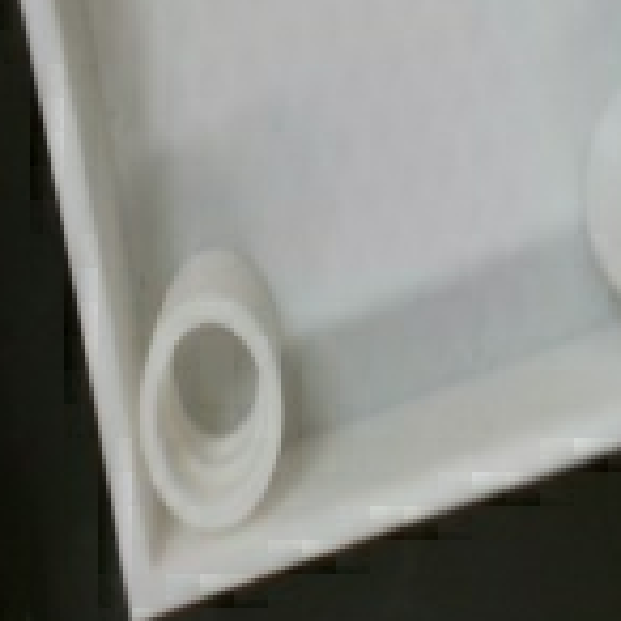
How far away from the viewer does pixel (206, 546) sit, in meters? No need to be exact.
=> About 0.16 m.
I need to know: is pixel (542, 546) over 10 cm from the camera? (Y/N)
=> Y.
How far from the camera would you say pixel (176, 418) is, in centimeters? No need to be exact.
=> About 17 cm.
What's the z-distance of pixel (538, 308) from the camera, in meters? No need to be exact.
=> About 0.18 m.
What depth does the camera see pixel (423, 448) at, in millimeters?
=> About 165 mm.
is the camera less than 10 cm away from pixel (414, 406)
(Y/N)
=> N.
